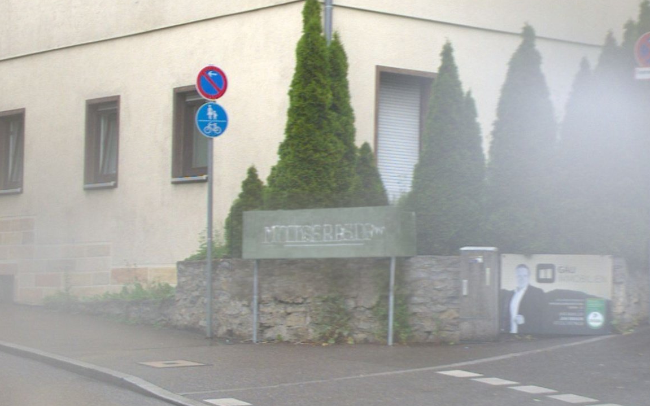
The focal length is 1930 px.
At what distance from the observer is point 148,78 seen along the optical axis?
2649 centimetres

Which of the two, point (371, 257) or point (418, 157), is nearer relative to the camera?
point (371, 257)

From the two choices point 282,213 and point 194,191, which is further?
point 194,191

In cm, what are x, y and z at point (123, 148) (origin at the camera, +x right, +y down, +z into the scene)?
(-285, -77, 2750)

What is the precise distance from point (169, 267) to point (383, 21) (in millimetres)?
4598

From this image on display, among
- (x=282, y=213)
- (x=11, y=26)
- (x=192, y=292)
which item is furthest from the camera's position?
(x=11, y=26)

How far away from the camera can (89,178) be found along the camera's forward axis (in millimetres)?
27631

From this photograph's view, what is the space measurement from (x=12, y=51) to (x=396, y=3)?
310 inches

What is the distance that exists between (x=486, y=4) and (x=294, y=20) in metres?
2.79

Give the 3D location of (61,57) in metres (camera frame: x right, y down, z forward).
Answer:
(-3.84, -2.11, 28.45)

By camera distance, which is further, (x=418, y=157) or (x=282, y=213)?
(x=418, y=157)

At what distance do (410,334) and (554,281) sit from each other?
167 centimetres

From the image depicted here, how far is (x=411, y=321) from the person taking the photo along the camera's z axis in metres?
20.8

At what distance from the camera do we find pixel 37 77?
29.0 metres

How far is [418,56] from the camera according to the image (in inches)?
961

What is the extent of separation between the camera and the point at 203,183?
25.3 metres

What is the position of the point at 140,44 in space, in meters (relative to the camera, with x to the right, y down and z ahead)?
(-2.54, -2.16, 26.72)

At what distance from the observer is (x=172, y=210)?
25843 mm

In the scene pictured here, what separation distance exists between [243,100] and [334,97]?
3.11 metres

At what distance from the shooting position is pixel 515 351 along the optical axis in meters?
20.8

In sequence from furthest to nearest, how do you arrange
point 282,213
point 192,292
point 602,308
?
point 192,292, point 282,213, point 602,308

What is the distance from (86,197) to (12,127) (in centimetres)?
252

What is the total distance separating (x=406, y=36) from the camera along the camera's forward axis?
79.6 ft
